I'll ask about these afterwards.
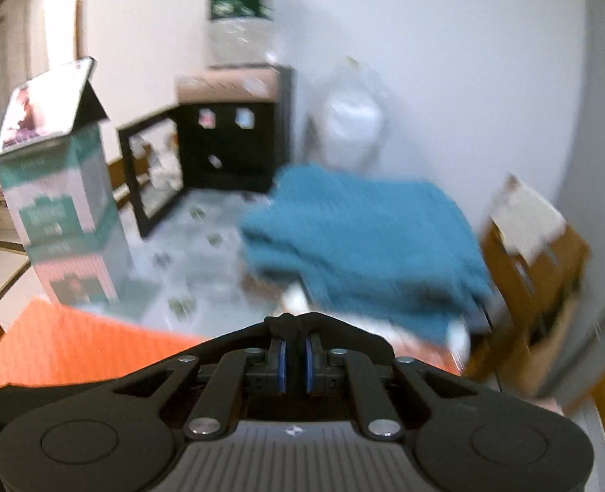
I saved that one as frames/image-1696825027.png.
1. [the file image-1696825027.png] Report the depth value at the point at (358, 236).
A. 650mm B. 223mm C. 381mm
C
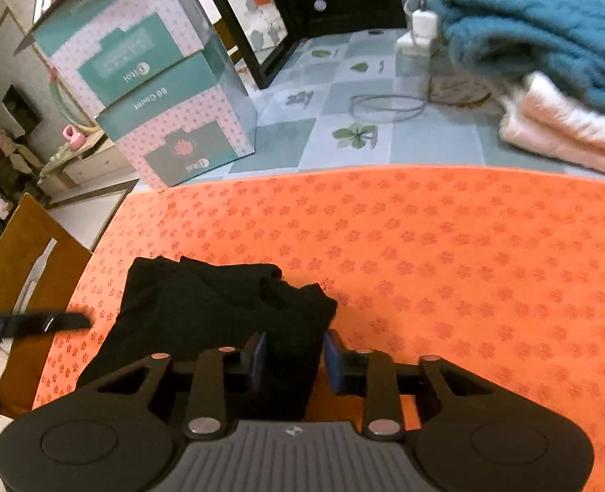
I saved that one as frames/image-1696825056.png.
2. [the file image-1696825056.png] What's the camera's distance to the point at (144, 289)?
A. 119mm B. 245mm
B
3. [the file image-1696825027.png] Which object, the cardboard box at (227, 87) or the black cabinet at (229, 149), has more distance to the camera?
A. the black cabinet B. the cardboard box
A
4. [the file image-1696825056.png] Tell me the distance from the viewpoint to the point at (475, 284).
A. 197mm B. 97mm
A
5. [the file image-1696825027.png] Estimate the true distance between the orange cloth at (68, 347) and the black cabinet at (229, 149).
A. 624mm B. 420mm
A
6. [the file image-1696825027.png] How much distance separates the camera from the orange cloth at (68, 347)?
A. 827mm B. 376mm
B
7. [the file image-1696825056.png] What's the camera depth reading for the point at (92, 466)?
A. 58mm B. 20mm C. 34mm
C
